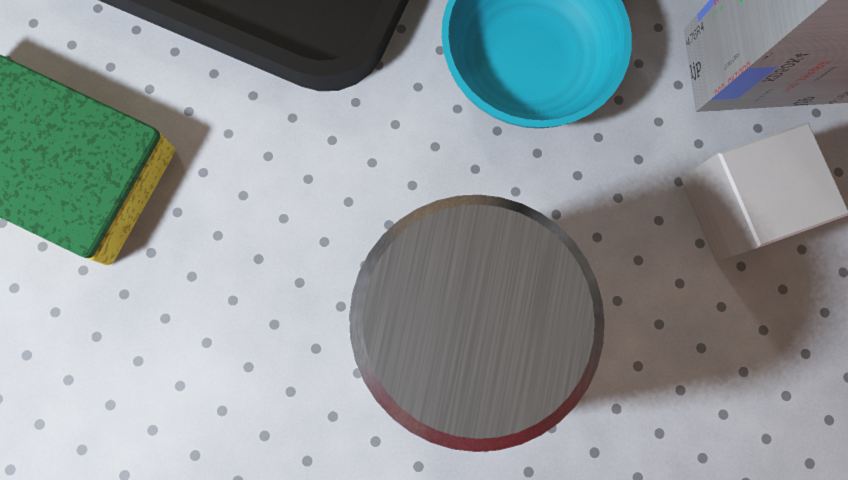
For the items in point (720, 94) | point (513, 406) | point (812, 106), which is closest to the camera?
point (513, 406)

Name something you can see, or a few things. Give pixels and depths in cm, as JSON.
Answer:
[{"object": "can", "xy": [476, 323], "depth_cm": 20.7}, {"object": "block", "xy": [763, 192], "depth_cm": 29.0}]

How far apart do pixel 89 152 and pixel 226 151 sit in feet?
0.18

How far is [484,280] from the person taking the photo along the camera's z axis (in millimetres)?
209

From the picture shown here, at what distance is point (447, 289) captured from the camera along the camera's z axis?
0.21 metres

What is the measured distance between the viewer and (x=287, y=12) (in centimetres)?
33.5

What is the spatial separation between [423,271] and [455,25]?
0.510 feet

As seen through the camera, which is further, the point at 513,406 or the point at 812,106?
the point at 812,106

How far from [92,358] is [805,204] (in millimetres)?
298

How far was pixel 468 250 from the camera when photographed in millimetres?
211

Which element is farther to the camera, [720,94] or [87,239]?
[720,94]

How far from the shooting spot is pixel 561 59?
33.5 cm

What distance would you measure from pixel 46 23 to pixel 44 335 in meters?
0.14

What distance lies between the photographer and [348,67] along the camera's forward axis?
0.32 m

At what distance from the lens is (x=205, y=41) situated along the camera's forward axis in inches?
12.89

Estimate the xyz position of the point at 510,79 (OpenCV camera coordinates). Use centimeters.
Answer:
(3.9, -7.3, 33.3)

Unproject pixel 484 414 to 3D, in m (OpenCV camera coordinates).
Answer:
(0.017, 0.048, 0.203)

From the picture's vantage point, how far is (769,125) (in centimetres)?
33.8
